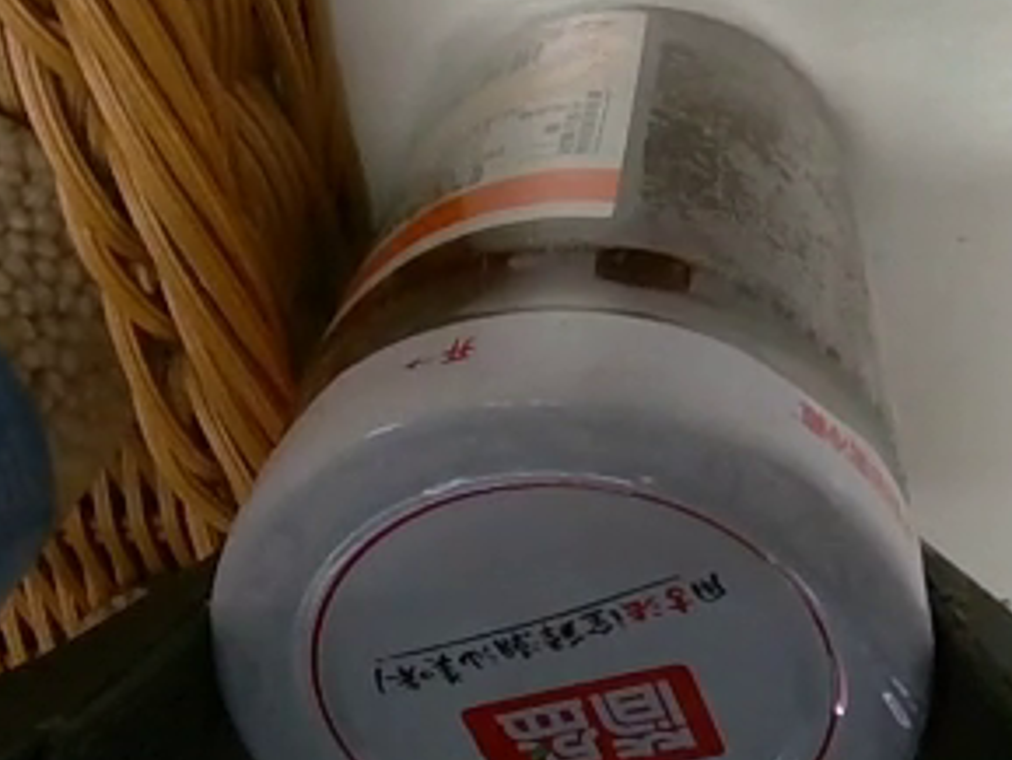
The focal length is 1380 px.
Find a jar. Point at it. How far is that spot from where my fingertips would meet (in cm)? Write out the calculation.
Where the fingertips would meet: pixel (587, 566), depth: about 14.9 cm
Jar: pixel (579, 628), depth: about 11.2 cm
Ahead = object depth - fingertip depth = 11.2 - 14.9 = -3.7 cm
Right of the fingertips: about 0.1 cm
Down from the fingertips: about 0.1 cm
Straight-line distance = sqrt(ahead^2 + right^2 + down^2) = sqrt((-3.7)^2 + 0.1^2 + 0.1^2) = 3.7 cm
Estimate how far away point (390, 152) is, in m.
0.192
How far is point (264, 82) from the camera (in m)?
0.164
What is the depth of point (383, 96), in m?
0.188
